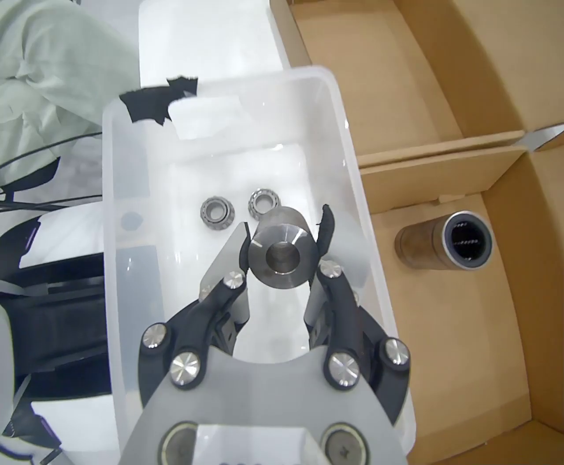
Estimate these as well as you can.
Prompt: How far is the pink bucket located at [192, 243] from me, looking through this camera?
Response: I can't tell, because I don't see any pink bucket.

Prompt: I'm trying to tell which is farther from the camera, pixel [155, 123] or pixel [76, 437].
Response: Pixel [76, 437] lies farther out.

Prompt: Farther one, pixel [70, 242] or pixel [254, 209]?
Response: The more distant is pixel [70, 242].

